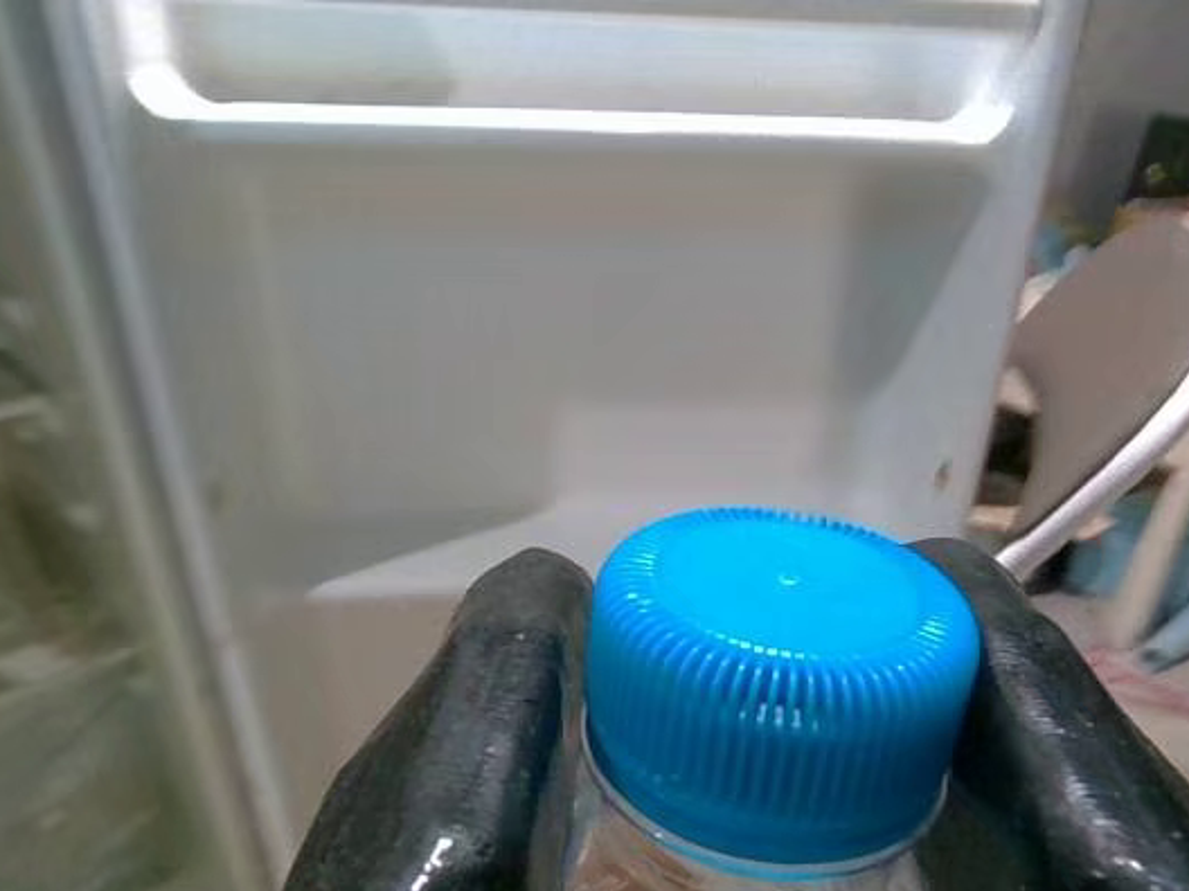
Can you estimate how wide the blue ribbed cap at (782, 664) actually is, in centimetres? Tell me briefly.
I'd estimate 2.9 cm.
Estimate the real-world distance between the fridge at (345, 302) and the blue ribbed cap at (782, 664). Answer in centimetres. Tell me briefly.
40.9 cm or so.
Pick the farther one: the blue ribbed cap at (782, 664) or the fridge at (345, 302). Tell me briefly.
The fridge lies farther out.
